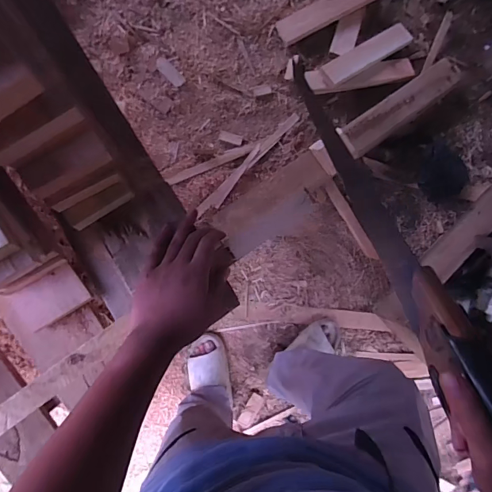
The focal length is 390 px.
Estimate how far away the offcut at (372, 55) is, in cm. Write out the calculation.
Edges: (323, 79), (408, 31)
Physical span ≈ 35.3 cm
Span in pixels = √((408 - 323)² + (79 - 31)²) = 98 px
Depth = focal length · physical span / span in pixels = 390 · 35.3 / 98 = 140.5 cm
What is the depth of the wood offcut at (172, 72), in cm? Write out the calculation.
Edges: (157, 59), (182, 85)
Physical span ≈ 12.2 cm
Span in pixels = √((182 - 157)² + (85 - 59)²) = 36 px
Depth = focal length · physical span / span in pixels = 390 · 12.2 / 36 = 132.2 cm
